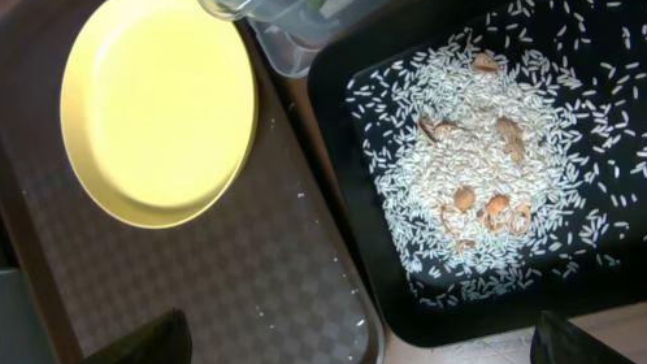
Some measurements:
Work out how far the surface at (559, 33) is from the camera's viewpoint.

around 23.5 cm

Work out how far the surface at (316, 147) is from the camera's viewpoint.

around 30.0 cm

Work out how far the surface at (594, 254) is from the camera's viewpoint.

around 23.1 cm

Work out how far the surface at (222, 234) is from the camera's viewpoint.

around 33.2 cm

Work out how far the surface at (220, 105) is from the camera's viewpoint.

around 32.7 cm

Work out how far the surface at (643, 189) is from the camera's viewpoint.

around 22.0 cm

